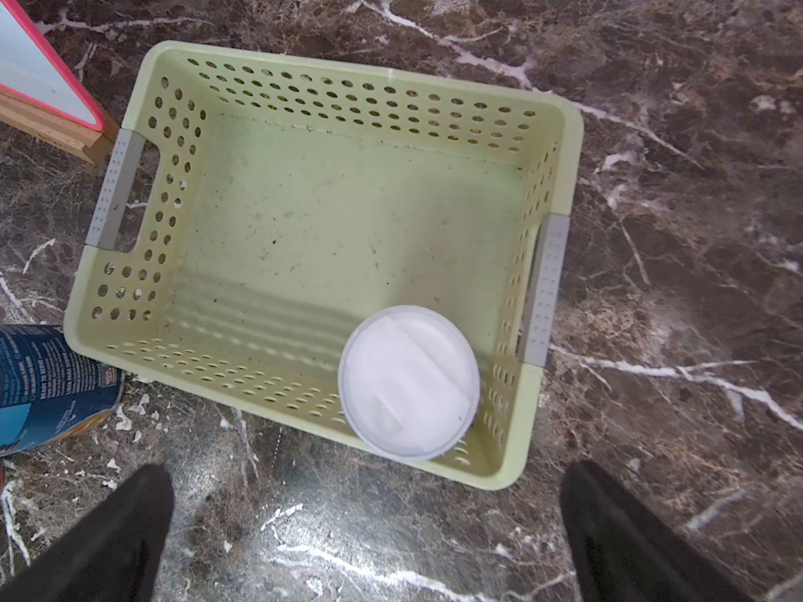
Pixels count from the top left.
gap between jaw tips and the basket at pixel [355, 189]? Say it as you would aloud.
=> twenty-six centimetres
